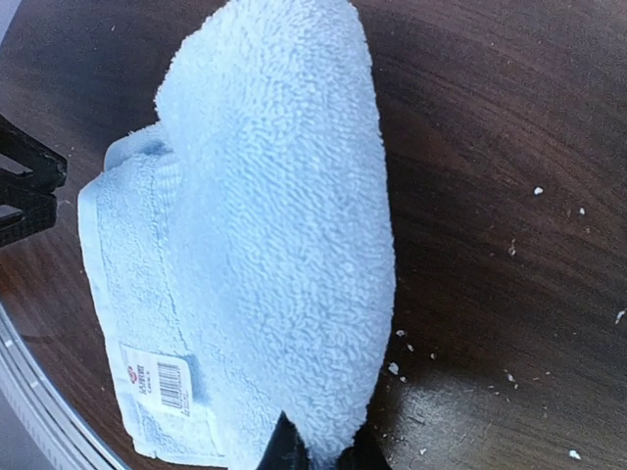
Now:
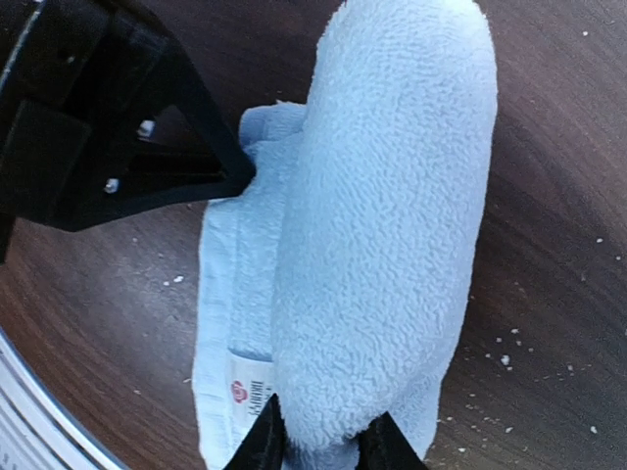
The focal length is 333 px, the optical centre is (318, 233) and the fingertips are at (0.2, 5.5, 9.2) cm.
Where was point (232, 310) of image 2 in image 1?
[112, 312]
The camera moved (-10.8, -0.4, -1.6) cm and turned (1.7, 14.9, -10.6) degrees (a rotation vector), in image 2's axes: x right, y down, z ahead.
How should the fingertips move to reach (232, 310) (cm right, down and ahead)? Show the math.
In image 1: (112, 312)
Lens distortion: too large to triangulate
Depth by eye: about 13.1 cm
Right of the camera: about -3.5 cm
Down from the camera: about 3.2 cm
Offset = (right, down, depth) - fingertips = (-3.5, 3.2, 13.1) - (0.2, 5.5, 9.2) = (-3.7, -2.3, 3.9) cm
Between the fingers? no
